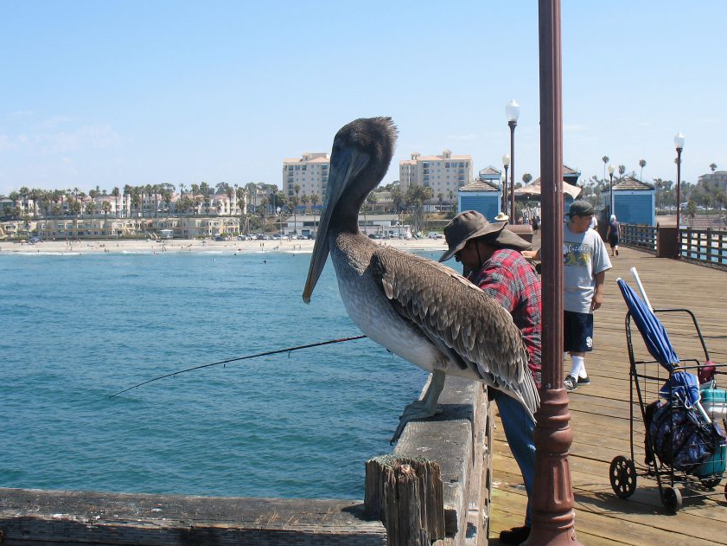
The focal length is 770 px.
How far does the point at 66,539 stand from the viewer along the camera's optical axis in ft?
6.67

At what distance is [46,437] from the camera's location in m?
16.5

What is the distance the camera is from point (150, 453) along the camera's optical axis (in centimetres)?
1480

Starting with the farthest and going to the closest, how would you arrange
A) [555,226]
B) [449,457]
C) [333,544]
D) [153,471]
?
[153,471] > [555,226] > [449,457] > [333,544]

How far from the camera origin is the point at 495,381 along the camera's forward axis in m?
3.55

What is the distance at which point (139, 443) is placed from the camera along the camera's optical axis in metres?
15.7

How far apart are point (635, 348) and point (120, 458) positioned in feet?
31.9

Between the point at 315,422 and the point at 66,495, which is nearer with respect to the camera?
the point at 66,495

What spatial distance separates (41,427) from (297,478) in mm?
8017

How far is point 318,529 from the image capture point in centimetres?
192

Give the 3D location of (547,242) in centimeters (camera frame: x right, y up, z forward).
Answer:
(82, 13, 341)

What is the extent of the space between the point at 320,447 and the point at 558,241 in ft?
37.4

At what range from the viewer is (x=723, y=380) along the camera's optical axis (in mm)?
7775

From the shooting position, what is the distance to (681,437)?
14.9ft

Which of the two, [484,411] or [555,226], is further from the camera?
[484,411]

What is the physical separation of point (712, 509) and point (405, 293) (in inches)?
102

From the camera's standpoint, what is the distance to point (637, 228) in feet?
121

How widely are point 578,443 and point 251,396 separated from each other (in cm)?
1438

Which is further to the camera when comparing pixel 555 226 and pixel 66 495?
pixel 555 226

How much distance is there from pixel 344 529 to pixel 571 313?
5510 mm

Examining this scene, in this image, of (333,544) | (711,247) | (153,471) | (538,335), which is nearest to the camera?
(333,544)

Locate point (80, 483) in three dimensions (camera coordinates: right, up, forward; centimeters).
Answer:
(-481, -358, 1321)

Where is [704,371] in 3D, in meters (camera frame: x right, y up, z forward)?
(2.11, -0.61, 4.73)
